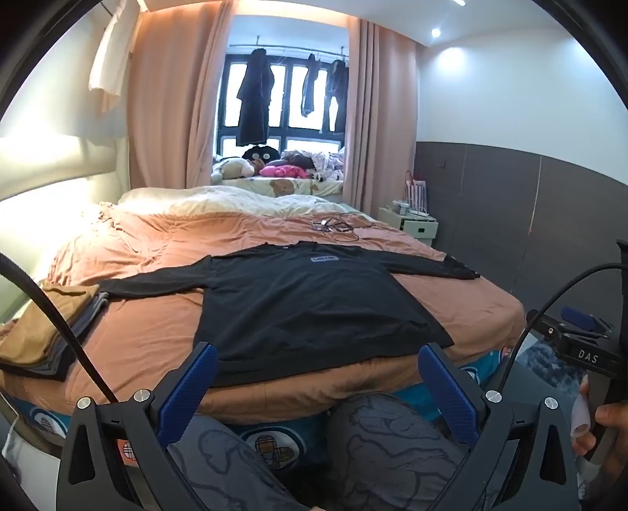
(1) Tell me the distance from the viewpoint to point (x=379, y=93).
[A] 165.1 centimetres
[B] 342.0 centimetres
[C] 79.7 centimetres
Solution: A
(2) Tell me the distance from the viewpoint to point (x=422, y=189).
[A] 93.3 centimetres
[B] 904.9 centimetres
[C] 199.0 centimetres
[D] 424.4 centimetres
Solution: C
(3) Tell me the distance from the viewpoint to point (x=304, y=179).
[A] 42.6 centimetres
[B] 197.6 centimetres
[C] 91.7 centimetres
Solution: B
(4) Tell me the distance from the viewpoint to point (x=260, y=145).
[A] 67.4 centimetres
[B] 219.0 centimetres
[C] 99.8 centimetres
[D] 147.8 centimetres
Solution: B
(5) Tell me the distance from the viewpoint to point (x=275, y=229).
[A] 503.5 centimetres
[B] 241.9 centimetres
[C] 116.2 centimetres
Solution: C
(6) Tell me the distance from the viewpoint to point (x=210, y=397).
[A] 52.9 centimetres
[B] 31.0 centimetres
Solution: B
